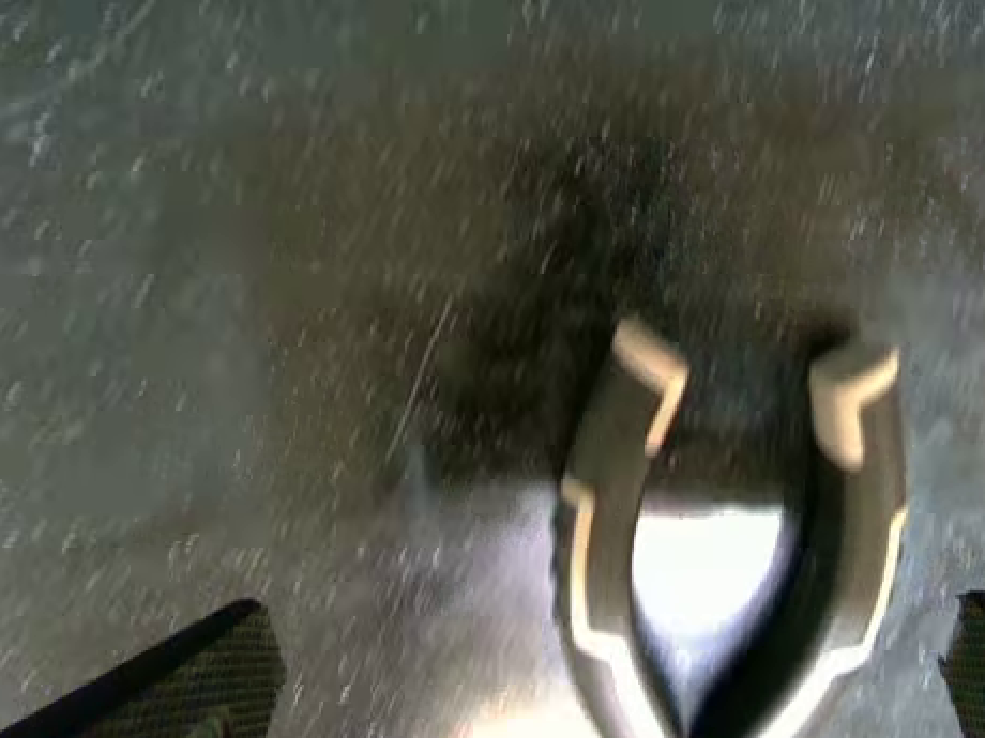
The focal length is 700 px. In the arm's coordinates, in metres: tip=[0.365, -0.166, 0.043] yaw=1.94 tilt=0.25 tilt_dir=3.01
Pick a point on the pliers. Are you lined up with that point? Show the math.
Pliers: at (812, 642)
Spot straight below the gripper: (592, 585)
Gap right in the image: about 0.038 m
Gap up in the image: about -0.013 m
Image right, in the arm's axes = (cos(yaw), sin(yaw)) = (cos(1.94), sin(1.94)) = (-0.361, 0.933)
Image up, in the arm's axes = (-sin(yaw), cos(yaw)) = (-0.933, -0.361)
Move = gap right * image right + gap up * image up = 0.038 * (-0.361, 0.933) + (-0.013) * (-0.933, -0.361) = (-0.002, 0.040) m
Goal = tip + move = (0.365, -0.166) + (-0.002, 0.040) = (0.363, -0.126) m
Distance to move = sqrt((-0.002)^2 + 0.040^2) = 0.040 m
Lined up (within 0.02 m)? 0.040 >= 0.02, so no
